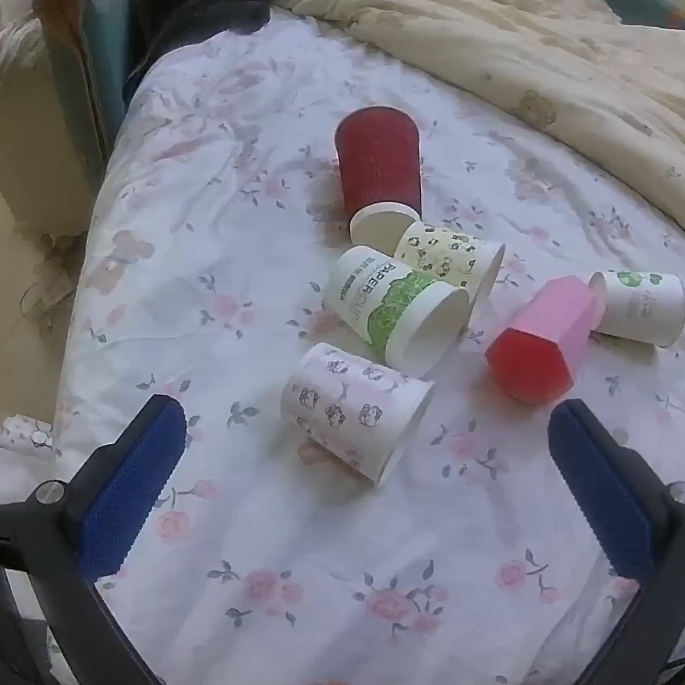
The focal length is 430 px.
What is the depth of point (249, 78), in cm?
53.4
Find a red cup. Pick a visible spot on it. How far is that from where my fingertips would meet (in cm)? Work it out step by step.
Where the fingertips would meet: pixel (365, 390), depth ≈ 13.1 cm
Red cup: pixel (378, 168), depth ≈ 36.3 cm
Forward = object depth − fingertip depth = 36.3 − 13.1 = 23.2 cm
Right of the fingertips ≈ 1.1 cm
Down from the fingertips ≈ -13.0 cm
Total distance = √(forward² + right² + down²) = √(23.2² + 1.1² + (-13.0)²) = 26.6 cm
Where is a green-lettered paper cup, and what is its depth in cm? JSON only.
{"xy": [398, 309], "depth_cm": 26.1}
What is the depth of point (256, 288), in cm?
33.0
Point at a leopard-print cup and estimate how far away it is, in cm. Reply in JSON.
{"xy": [449, 260], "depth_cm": 30.4}
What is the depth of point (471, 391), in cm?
30.0
